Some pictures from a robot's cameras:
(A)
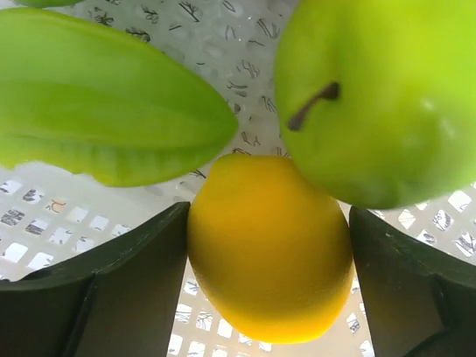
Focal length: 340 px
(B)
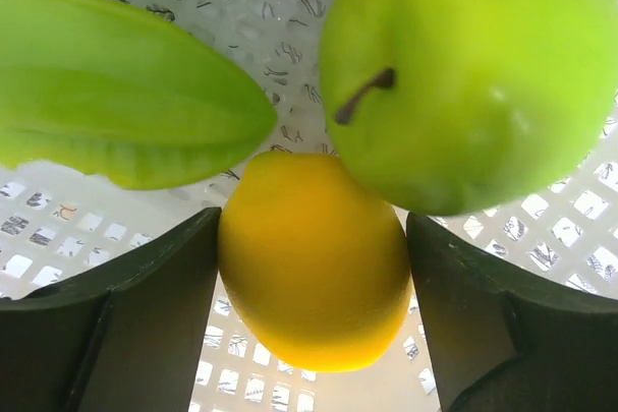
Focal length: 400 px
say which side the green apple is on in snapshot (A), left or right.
Right

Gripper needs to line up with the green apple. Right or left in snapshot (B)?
Right

